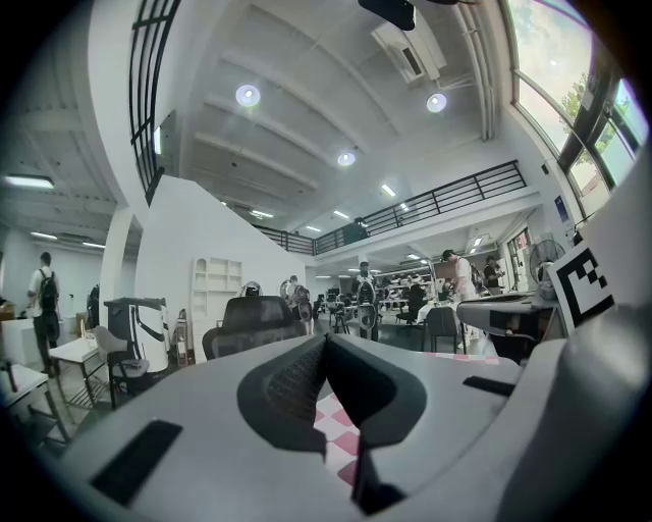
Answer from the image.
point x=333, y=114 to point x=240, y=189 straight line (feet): 16.2
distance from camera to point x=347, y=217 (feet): 25.3
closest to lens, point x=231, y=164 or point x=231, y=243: point x=231, y=243
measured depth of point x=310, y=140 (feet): 16.3
